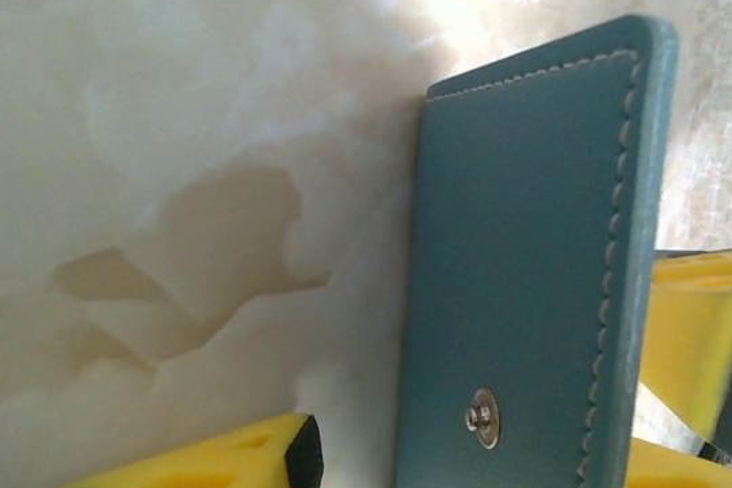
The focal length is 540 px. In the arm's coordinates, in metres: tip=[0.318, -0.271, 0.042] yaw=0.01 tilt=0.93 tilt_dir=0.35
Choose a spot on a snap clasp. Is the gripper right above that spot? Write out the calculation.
Snap clasp: pixel (481, 418)
Going straight down, the gripper lands at: (429, 441)
Gap right in the picture ≈ 0.006 m
Gap up in the picture ≈ 0.004 m
Picture right, in the arm's axes = (cos(yaw), sin(yaw)) = (cos(0.01), sin(0.01)) = (1.000, 0.010)
Picture up, in the arm's axes = (-sin(yaw), cos(yaw)) = (-0.010, 1.000)
Move = gap right * picture right + gap up * picture up = 0.006 * (1.000, 0.010) + 0.004 * (-0.010, 1.000) = (0.006, 0.004) m
Goal = tip + move = (0.318, -0.271) + (0.006, 0.004) = (0.324, -0.267) m
Length of the move = sqrt(0.006^2 + 0.004^2) = 0.007 m
Lined up (within 0.02 m)? 0.007 < 0.02, so yes
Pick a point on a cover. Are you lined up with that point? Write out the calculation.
Cover: pixel (529, 258)
Going straight down, the gripper lands at: (429, 441)
Gap right in the picture ≈ 0.003 m
Gap up in the picture ≈ 0.034 m
Picture right, in the arm's axes = (cos(yaw), sin(yaw)) = (cos(0.01), sin(0.01)) = (1.000, 0.010)
Picture up, in the arm's axes = (-sin(yaw), cos(yaw)) = (-0.010, 1.000)
Move = gap right * picture right + gap up * picture up = 0.003 * (1.000, 0.010) + 0.034 * (-0.010, 1.000) = (0.003, 0.034) m
Goal = tip + move = (0.318, -0.271) + (0.003, 0.034) = (0.321, -0.237) m
Length of the move = sqrt(0.003^2 + 0.034^2) = 0.034 m
Lined up (within 0.02 m)? 0.034 >= 0.02, so no
